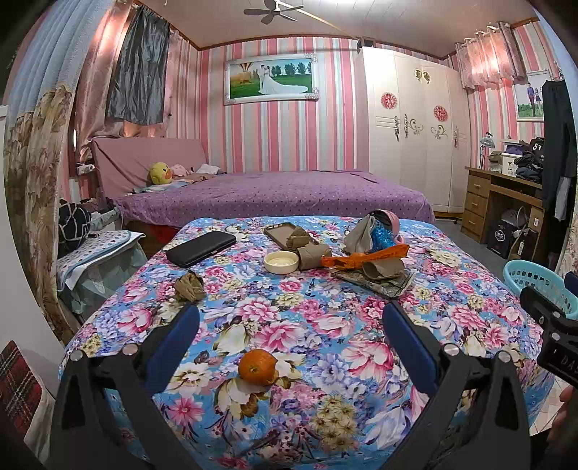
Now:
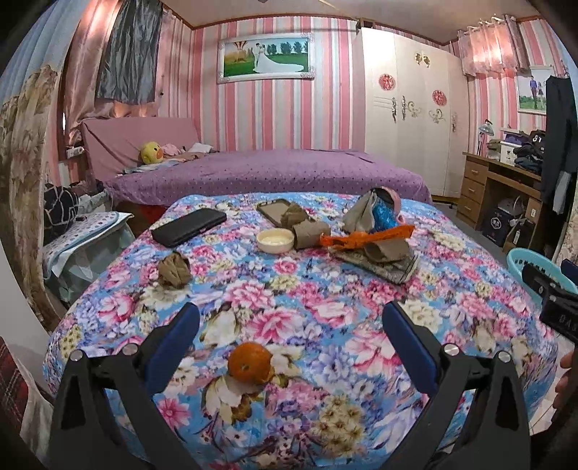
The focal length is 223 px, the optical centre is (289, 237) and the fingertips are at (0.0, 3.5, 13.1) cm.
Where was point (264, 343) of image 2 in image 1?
[270, 351]
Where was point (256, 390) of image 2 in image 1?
[263, 390]
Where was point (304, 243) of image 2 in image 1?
[308, 264]
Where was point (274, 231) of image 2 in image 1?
[280, 254]
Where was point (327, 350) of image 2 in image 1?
[325, 357]
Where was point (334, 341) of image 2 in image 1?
[331, 349]
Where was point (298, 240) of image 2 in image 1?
[302, 262]
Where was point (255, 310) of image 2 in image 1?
[263, 323]
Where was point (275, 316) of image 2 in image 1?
[280, 328]
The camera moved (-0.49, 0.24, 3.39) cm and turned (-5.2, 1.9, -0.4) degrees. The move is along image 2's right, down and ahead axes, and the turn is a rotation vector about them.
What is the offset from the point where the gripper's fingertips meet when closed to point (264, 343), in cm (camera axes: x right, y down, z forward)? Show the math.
Same point in image 1: (270, 351)
Lens distortion: too large to triangulate
Estimated depth ≈ 19.4 cm
Right of the camera ≈ -2.4 cm
Down from the camera ≈ 10.0 cm
Offset = (right, down, depth) - fingertips = (-2.4, 10.0, 19.4) - (0.0, 3.5, 13.1) = (-2.4, 6.5, 6.3) cm
Between the fingers? no
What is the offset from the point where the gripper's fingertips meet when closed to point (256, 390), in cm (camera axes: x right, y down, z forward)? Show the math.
Same point in image 1: (263, 390)
Lens distortion: too large to triangulate
Estimated depth ≈ 14.6 cm
Right of the camera ≈ -2.6 cm
Down from the camera ≈ 12.2 cm
Offset = (right, down, depth) - fingertips = (-2.6, 12.2, 14.6) - (0.0, 3.5, 13.1) = (-2.6, 8.7, 1.5) cm
Between the fingers? no
